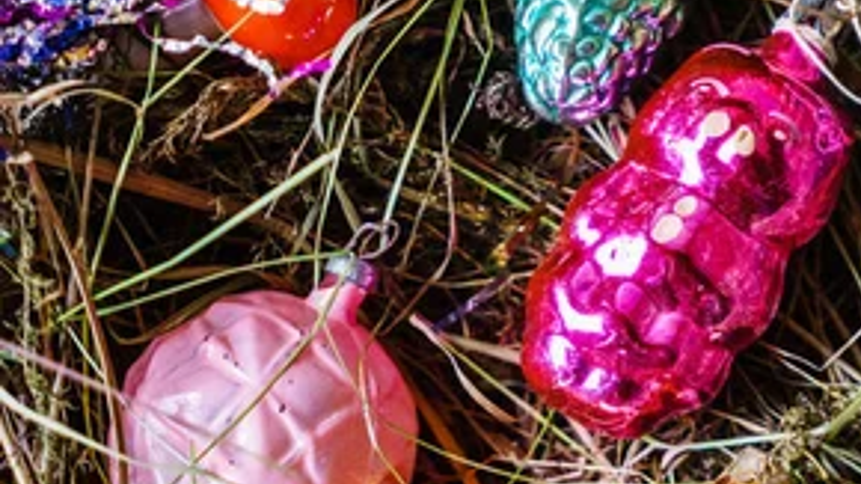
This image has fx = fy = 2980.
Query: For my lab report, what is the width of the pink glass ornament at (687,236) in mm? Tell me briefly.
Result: Around 37 mm across.
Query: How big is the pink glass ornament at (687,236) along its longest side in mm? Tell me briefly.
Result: Roughly 74 mm.
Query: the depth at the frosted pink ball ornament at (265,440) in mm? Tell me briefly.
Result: 493 mm from the camera.
